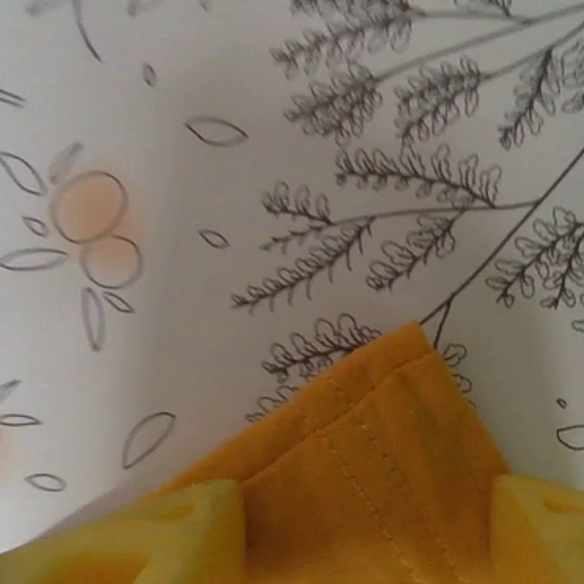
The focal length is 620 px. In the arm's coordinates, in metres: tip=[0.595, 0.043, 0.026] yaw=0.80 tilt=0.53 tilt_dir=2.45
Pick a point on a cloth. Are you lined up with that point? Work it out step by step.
Cloth: at (367, 476)
Going straight down, the gripper lands at: (368, 504)
Error right in the picture ~ 0.000 m
Error up in the picture ~ 0.004 m
Picture right, in the arm's axes = (cos(yaw), sin(yaw)) = (cos(0.80), sin(0.80)) = (0.697, 0.717)
Picture up, in the arm's axes = (-sin(yaw), cos(yaw)) = (-0.717, 0.697)
Move = error right * picture right + error up * picture up = 0.000 * (0.697, 0.717) + 0.004 * (-0.717, 0.697) = (-0.003, 0.003) m
New position = tip + move = (0.595, 0.043) + (-0.003, 0.003) = (0.592, 0.046) m
Length of the move = sqrt((-0.003)**2 + 0.003**2) = 0.004 m
Lined up (within 0.02 m)? 0.004 < 0.02, so yes
